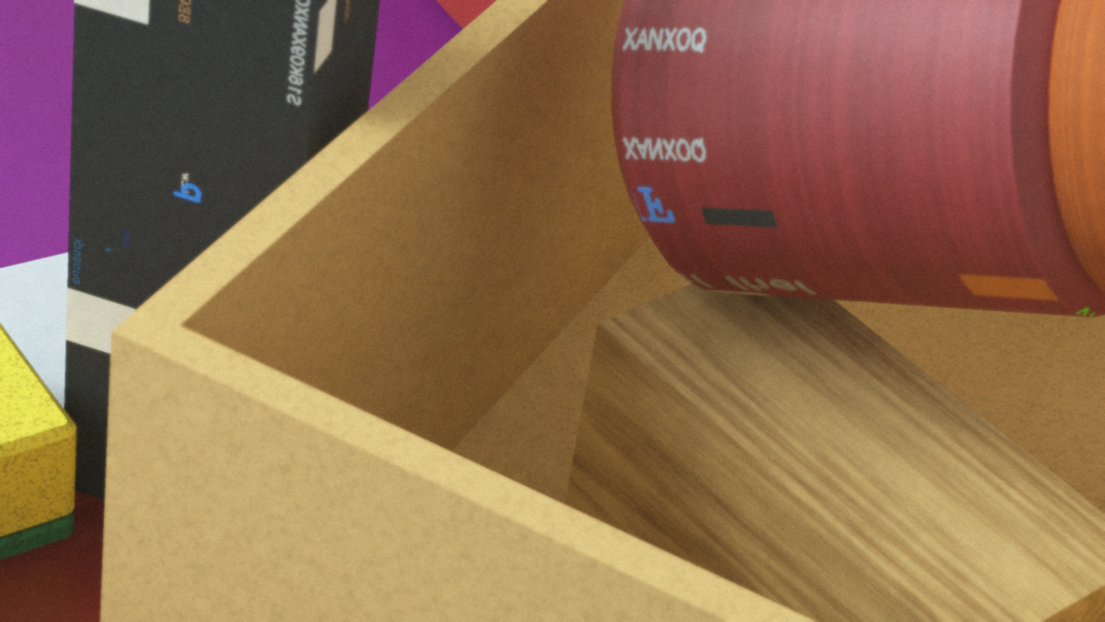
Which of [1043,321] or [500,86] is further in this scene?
[1043,321]

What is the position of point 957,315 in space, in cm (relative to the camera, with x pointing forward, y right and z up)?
(69.7, 10.5, -0.1)

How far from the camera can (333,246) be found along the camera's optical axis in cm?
51.7

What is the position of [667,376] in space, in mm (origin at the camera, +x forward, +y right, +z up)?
(551, 23, -13)

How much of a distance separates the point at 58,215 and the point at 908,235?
1668 millimetres

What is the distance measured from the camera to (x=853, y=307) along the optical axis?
69.3 centimetres

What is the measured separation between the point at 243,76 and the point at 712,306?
0.375ft

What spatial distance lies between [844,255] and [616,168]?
145 millimetres

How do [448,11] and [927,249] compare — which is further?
[448,11]

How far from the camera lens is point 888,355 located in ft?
1.86

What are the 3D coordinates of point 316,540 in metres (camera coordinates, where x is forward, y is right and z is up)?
(0.468, -0.041, -0.040)

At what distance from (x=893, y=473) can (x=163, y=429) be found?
0.15 metres

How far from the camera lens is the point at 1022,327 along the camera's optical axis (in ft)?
2.29

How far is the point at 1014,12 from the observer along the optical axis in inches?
19.09

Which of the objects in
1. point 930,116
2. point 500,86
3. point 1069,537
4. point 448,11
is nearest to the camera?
point 930,116

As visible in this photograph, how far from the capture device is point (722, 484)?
546 mm

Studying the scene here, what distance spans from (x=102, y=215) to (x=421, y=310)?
7.1cm

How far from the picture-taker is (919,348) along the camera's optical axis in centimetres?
68.4

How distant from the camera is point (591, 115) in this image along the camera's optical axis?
2.048 ft

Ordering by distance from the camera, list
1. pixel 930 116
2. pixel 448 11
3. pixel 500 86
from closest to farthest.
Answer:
pixel 930 116 → pixel 500 86 → pixel 448 11

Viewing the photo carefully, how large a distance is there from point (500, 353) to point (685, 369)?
89 millimetres

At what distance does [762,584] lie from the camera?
54.6 centimetres

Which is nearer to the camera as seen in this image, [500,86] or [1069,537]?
[1069,537]
